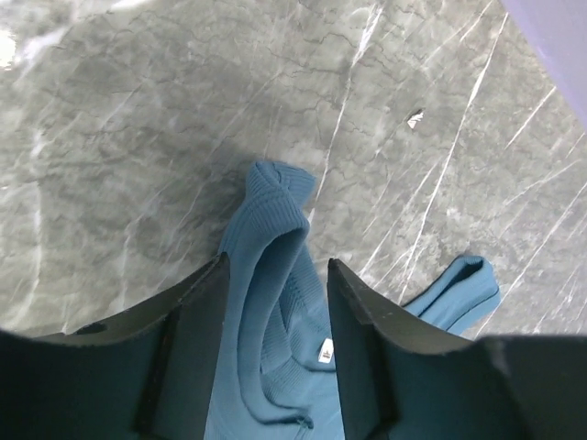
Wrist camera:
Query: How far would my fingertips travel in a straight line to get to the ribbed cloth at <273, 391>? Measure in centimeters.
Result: 11.8 centimeters
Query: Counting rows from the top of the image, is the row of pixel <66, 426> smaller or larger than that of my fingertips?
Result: larger
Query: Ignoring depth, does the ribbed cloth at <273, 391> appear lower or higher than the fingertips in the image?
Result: lower
